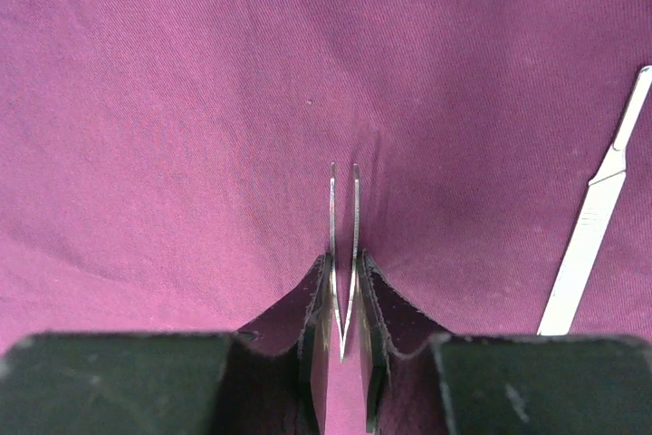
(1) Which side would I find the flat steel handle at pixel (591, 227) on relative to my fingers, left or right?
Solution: I'm going with right.
